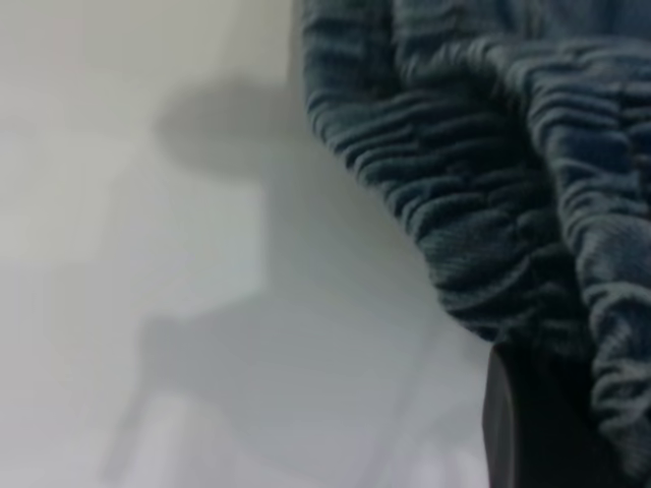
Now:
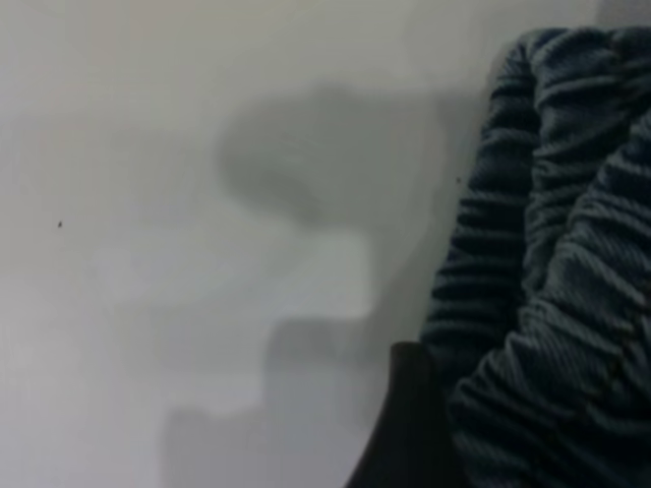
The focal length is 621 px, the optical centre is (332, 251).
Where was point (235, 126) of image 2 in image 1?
out of view
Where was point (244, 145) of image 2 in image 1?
out of view
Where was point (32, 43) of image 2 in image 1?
out of view
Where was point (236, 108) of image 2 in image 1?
out of view
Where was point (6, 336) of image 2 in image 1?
out of view
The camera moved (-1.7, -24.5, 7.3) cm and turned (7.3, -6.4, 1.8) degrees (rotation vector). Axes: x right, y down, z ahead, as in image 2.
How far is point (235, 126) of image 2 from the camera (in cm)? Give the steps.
In image 1: out of view, so can't triangulate
Estimated depth ≈ 14.3 cm
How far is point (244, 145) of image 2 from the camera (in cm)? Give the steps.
In image 1: out of view, so can't triangulate
Estimated depth ≈ 14.3 cm
